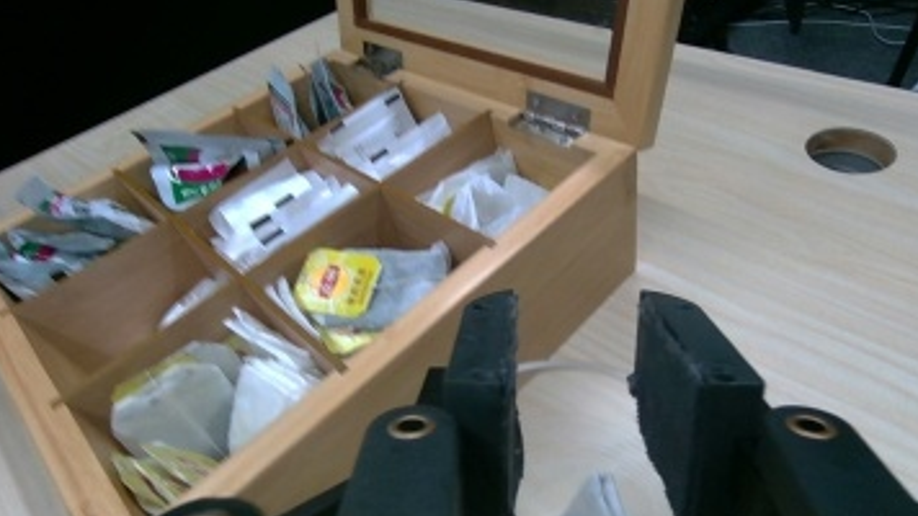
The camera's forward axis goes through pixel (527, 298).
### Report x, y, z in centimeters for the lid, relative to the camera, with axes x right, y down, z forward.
(-0.8, -12.1, 27.9)

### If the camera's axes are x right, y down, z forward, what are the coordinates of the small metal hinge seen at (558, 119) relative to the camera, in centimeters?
(1.4, -8.4, 26.4)

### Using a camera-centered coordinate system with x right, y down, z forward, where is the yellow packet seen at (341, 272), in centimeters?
(-7.5, -1.1, 22.7)

